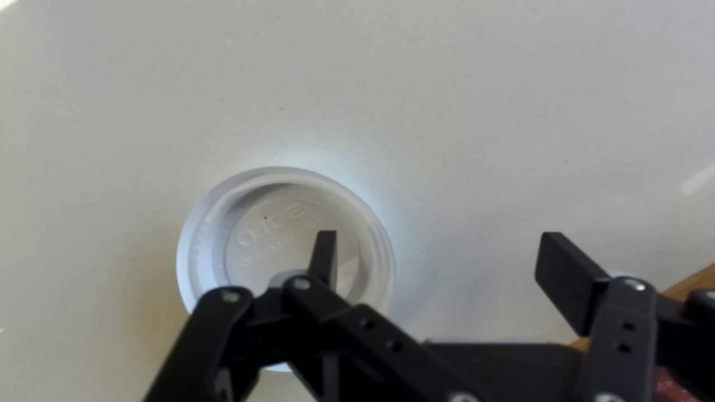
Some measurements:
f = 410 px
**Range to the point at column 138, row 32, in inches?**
approximately 6.6 inches

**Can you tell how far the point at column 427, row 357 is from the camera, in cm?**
approximately 8.0 centimetres

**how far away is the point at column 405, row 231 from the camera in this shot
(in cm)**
approximately 19.3 centimetres

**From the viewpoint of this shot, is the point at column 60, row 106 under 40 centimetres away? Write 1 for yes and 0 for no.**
1

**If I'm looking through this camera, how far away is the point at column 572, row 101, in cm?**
approximately 18.3 centimetres

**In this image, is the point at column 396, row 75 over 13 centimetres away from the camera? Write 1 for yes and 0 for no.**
1

